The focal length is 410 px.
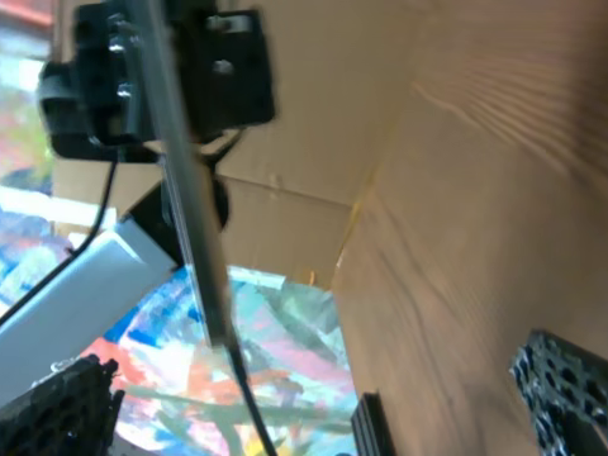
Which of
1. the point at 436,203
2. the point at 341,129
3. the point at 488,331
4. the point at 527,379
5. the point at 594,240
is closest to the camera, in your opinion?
the point at 527,379

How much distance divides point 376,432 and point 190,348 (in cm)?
60.2

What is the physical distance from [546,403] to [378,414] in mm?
536

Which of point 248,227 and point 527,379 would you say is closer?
point 527,379

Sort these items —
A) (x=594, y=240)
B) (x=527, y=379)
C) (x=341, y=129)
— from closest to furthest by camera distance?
(x=527, y=379)
(x=594, y=240)
(x=341, y=129)

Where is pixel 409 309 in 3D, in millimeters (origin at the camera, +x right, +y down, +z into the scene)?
(141, 109, 551)

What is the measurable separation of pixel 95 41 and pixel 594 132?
0.352 meters

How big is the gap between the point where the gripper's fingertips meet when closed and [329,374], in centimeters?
103.3

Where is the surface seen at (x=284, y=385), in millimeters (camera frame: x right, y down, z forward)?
(-52, 414, 1078)

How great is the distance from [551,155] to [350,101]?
0.441 m

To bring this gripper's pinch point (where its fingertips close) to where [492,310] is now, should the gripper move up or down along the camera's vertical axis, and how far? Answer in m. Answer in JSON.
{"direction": "down", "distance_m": 0.045}

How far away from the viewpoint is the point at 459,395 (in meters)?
0.415

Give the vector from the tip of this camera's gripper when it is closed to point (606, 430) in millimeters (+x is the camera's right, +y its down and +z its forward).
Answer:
(46, -4, -34)

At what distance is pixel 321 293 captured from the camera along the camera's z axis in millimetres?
948

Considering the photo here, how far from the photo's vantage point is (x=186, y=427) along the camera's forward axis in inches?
44.67

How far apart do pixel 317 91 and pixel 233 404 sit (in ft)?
2.742

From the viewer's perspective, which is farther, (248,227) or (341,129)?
(248,227)

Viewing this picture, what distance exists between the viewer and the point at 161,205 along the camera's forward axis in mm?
286

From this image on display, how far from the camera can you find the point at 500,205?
0.415m

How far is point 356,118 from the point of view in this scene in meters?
0.762

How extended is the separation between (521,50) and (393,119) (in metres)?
0.332

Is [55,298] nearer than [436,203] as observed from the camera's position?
Yes

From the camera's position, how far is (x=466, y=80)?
0.530m

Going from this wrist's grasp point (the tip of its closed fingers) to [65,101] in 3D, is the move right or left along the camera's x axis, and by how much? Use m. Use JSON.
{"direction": "left", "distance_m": 0.150}

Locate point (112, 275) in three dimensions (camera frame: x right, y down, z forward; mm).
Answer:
(-135, 33, 286)

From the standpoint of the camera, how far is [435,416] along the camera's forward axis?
1.463 ft

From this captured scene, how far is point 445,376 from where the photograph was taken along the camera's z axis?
445 mm
